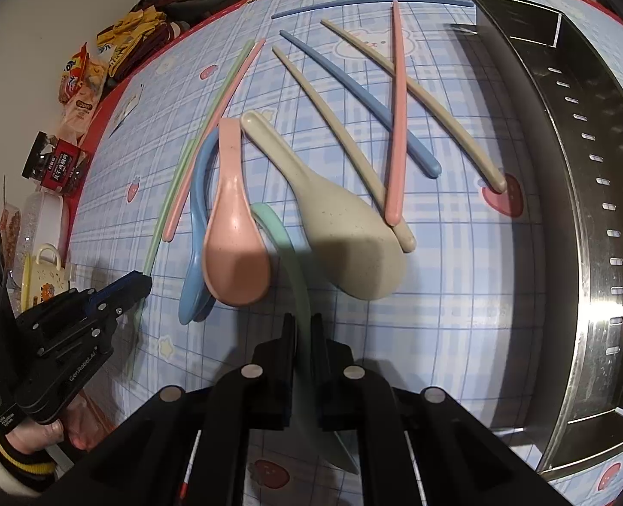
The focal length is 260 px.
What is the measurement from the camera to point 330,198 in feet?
0.416

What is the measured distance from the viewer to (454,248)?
0.113 meters

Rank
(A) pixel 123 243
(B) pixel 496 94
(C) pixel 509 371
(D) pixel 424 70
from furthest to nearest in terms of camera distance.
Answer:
(A) pixel 123 243 > (D) pixel 424 70 > (B) pixel 496 94 > (C) pixel 509 371

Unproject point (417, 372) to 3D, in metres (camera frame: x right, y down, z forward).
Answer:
(0.050, 0.056, 0.108)

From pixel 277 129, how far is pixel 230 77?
0.103m

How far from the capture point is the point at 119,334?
0.656ft

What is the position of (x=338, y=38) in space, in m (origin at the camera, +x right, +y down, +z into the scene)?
(0.026, -0.184, 0.171)

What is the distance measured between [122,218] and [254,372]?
0.850 feet

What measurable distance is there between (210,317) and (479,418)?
16.7cm

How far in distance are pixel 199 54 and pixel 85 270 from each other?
337mm

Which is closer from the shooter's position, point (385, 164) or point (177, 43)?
point (385, 164)

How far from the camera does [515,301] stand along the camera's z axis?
9.6 cm

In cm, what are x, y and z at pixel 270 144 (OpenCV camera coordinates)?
(-2.6, -6.9, 15.7)

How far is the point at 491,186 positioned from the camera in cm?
11.0

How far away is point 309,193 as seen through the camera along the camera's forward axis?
135 millimetres

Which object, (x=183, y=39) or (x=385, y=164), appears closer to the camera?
(x=385, y=164)

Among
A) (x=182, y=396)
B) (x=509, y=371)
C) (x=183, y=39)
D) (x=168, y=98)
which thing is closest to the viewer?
(x=182, y=396)

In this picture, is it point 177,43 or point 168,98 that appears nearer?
point 168,98

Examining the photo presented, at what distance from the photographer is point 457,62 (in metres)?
0.128

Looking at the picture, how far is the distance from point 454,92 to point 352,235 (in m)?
0.118

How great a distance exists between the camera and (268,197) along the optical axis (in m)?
0.160

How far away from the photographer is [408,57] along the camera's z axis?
14.2cm

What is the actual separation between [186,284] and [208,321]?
0.092 feet
